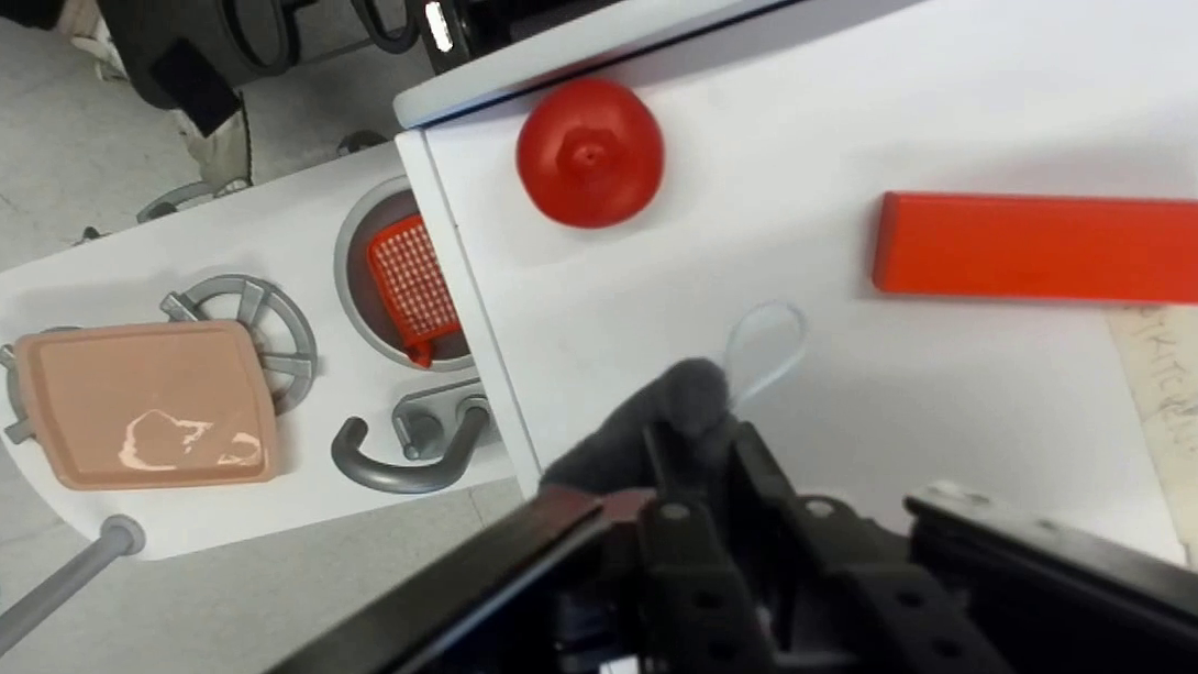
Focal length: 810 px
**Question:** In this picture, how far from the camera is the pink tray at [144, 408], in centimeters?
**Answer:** Measured from the camera, the pink tray at [144, 408] is 69.7cm away.

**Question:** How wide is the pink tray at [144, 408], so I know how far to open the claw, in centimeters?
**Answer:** The pink tray at [144, 408] is approximately 15.0cm in width.

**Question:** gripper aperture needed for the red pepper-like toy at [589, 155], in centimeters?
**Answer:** The width of the red pepper-like toy at [589, 155] is 3.8cm.

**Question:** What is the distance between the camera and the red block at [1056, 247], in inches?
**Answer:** Along the camera's viewing axis, the red block at [1056, 247] is 9.1in out.

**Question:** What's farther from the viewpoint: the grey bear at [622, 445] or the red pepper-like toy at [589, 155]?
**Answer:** Seen from the camera, of the grey bear at [622, 445] and the red pepper-like toy at [589, 155] the further one is the red pepper-like toy.

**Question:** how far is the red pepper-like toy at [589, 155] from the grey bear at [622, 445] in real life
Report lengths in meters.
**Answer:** The grey bear at [622, 445] and the red pepper-like toy at [589, 155] sit about 0.083m from each other.

